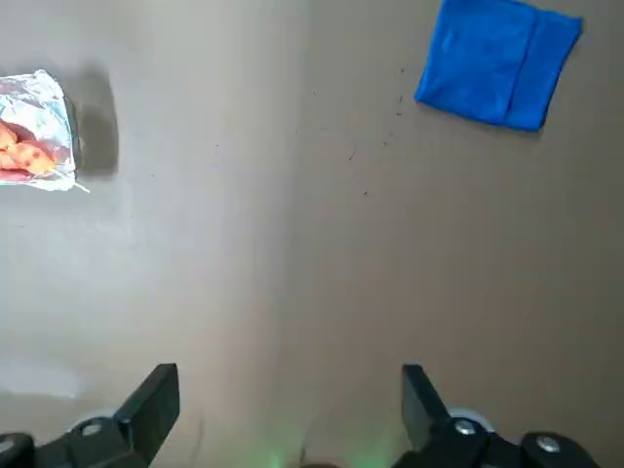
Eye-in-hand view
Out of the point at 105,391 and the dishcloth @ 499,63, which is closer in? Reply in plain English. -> It looks like the dishcloth @ 499,63 is nearer.
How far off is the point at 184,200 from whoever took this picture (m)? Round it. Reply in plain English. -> Around 0.56 m.
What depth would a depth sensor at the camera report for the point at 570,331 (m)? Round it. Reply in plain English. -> 0.58 m, roughly.
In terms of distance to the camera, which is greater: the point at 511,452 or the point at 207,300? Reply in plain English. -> Looks like the point at 207,300.
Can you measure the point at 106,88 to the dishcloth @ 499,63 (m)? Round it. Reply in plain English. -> Straight line: 0.53 m.
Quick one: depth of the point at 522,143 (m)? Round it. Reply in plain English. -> It's about 0.51 m away.
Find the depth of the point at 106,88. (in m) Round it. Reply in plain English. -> The camera is 0.53 m from the point at 106,88.
